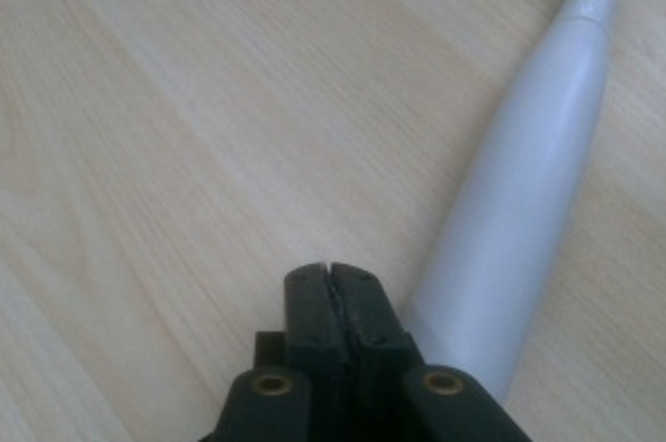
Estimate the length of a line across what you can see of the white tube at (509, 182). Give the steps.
Real size ≈ 2.5 cm
Edges: (470, 169), (570, 204)
Size in the image = √((570 − 470)² + (204 − 169)²) = 106 px
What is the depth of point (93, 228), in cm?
12.9
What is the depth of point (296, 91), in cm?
14.4
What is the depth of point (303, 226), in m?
0.129
